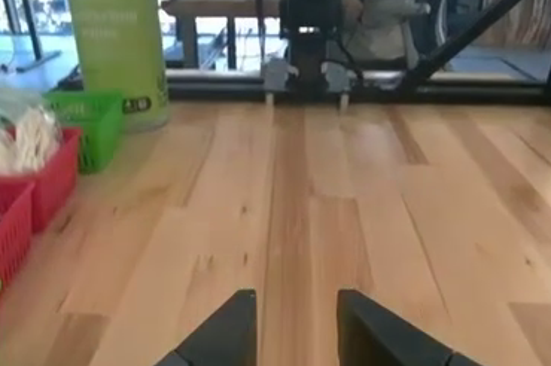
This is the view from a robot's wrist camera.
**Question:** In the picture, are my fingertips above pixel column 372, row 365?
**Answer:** yes

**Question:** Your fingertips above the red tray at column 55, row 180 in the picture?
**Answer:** no

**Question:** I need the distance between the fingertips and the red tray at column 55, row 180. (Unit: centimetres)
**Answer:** 36.1 centimetres

